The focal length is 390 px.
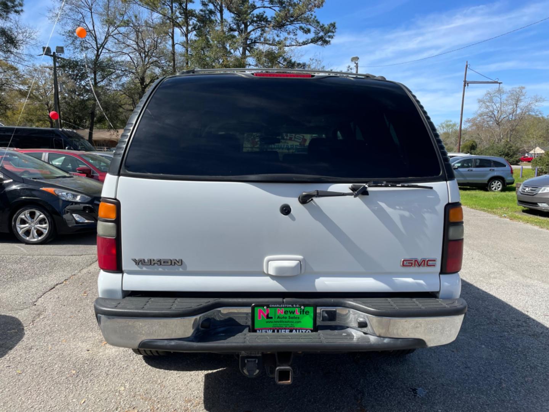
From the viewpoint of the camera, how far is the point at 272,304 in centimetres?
213

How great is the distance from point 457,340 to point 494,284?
1.87 meters

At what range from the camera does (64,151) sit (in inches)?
370

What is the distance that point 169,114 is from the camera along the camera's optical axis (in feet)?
7.64

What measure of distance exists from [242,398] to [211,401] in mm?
210

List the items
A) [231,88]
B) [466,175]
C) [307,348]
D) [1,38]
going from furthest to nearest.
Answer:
[1,38] > [466,175] > [231,88] > [307,348]

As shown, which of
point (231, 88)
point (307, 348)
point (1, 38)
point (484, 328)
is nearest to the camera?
point (307, 348)

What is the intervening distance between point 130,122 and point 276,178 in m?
0.95

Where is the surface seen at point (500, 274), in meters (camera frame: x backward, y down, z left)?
(-5.32, 0.94, -3.09)

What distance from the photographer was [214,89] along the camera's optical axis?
2.44 m

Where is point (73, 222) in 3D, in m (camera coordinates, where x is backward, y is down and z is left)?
(-6.16, 0.27, 3.19)

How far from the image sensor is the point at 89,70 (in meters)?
26.7

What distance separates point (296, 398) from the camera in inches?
103

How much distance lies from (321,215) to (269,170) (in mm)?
381

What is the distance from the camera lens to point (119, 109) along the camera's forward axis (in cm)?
2980

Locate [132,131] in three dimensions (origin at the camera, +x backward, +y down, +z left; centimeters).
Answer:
(-226, -44, 83)

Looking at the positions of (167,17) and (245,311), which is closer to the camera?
(245,311)

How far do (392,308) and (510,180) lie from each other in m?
17.7

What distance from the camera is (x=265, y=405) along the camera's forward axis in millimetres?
2541

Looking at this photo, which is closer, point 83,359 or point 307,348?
point 307,348

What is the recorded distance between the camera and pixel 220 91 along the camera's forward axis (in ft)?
7.98

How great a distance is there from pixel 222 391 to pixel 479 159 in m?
17.3

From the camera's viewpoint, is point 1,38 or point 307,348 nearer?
point 307,348
